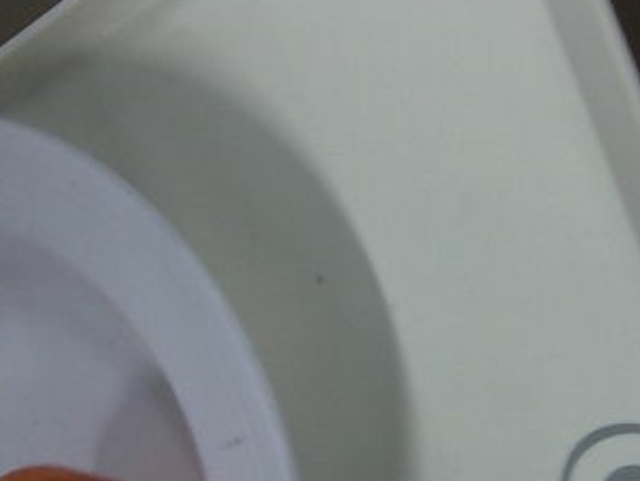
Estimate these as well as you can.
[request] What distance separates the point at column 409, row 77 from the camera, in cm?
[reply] Its depth is about 23.4 centimeters.
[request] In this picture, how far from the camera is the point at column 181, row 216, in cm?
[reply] Around 27.0 centimeters.
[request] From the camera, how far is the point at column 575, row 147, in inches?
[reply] Looks like 8.5 inches.
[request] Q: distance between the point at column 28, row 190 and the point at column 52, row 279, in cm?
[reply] roughly 3.2 centimeters
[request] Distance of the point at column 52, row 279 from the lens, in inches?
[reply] 10.8 inches.
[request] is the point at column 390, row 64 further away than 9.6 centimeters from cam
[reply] yes
